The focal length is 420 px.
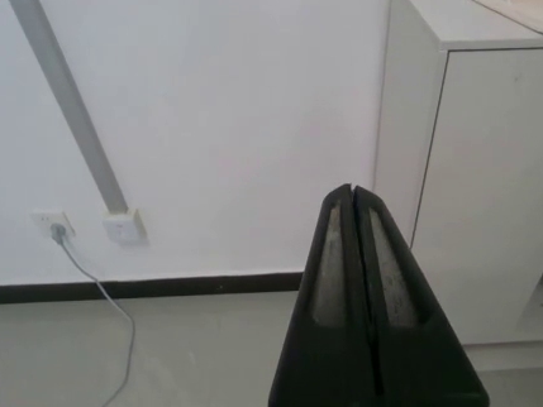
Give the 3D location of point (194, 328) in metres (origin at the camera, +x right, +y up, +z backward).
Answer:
(-0.198, -0.325, -1.101)

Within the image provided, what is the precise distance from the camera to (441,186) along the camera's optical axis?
540mm

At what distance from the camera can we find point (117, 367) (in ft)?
3.437

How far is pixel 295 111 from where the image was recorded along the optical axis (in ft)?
2.653

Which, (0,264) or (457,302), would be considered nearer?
(457,302)

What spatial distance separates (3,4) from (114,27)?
0.539 ft

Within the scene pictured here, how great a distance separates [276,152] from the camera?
87.1 cm

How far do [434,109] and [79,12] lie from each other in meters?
0.589

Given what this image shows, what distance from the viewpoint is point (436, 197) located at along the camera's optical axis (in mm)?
554

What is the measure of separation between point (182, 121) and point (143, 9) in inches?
8.04

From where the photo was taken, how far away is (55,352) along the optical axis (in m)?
1.097

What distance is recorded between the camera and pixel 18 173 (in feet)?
3.063

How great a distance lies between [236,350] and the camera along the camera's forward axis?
3.418ft

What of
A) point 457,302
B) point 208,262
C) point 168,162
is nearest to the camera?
point 457,302

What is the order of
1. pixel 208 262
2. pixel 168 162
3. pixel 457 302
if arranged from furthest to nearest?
pixel 208 262 → pixel 168 162 → pixel 457 302

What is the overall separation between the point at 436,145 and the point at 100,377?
94.8 centimetres

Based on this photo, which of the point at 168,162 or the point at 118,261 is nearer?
the point at 168,162

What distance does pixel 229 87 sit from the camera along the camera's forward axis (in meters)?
0.786

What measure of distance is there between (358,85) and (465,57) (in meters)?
0.348

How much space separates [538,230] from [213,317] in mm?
808

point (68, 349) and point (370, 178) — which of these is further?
point (68, 349)

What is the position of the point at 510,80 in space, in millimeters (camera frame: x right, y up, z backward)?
(267, 138, -442)

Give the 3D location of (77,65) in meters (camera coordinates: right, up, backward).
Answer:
(-0.334, 0.241, -0.774)
